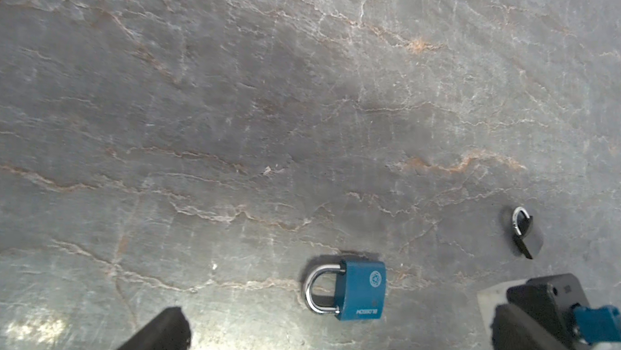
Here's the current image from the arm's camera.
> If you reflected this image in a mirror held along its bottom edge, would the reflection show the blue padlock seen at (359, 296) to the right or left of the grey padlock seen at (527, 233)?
left
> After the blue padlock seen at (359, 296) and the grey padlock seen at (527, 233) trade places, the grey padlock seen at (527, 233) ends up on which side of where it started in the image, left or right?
left
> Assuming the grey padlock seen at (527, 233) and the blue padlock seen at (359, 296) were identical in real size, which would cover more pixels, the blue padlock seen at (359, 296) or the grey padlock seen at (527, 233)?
the blue padlock
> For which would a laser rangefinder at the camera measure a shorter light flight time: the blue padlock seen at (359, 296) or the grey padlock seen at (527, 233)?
the blue padlock
